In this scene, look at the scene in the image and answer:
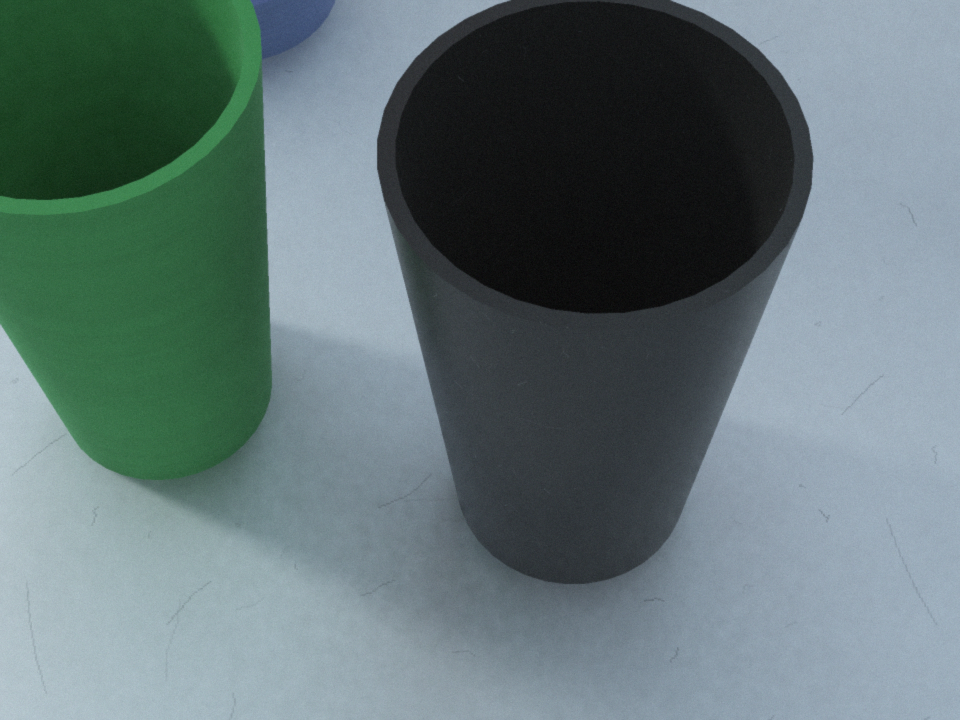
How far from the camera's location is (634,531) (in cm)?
34.5

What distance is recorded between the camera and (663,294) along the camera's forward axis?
35.1cm

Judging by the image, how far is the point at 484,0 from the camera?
17.82 inches

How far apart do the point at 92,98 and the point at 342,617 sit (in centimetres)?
11.5

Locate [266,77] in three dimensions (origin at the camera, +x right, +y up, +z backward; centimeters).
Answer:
(-5.3, 7.0, -43.9)

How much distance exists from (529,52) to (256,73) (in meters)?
0.047

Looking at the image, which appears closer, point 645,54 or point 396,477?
point 645,54

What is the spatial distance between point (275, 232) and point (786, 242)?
17.0cm

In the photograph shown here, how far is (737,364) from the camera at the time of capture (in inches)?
12.00

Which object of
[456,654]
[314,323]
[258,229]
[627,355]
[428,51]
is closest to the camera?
[627,355]

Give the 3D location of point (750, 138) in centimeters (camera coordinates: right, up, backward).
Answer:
(4.6, 3.8, -30.2)

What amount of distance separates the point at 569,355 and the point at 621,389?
0.015 metres

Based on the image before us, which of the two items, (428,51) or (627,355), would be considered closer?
(627,355)

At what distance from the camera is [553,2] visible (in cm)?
30.1

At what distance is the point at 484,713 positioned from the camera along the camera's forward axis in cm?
35.1

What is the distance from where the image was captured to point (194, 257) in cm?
31.0

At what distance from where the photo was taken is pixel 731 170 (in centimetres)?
31.2
